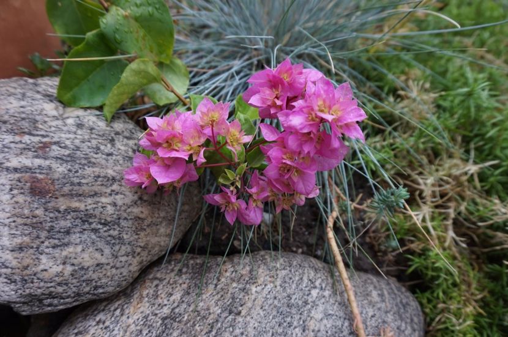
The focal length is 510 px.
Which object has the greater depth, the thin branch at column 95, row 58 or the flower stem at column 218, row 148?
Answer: thin branch
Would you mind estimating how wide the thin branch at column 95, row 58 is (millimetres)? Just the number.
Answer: 2
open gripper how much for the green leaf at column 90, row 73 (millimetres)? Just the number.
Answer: 49
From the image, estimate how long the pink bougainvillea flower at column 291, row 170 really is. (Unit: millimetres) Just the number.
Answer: 43
